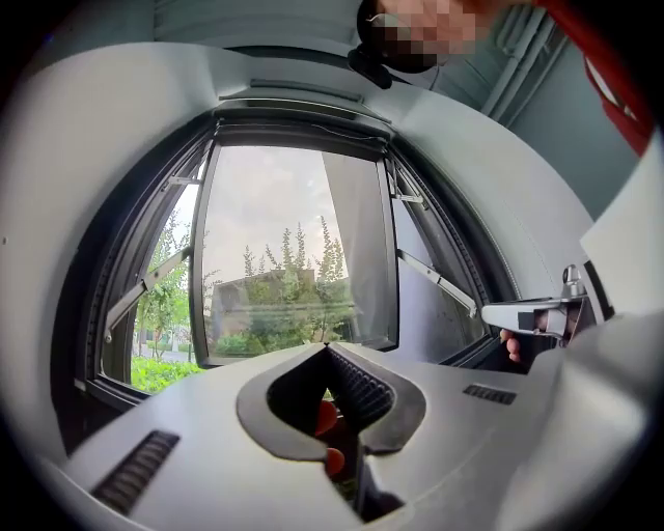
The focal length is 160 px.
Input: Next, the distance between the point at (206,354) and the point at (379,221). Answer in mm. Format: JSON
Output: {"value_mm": 759}
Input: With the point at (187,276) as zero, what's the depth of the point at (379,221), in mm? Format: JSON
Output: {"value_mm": 221}
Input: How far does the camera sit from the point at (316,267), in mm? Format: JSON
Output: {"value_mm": 498}
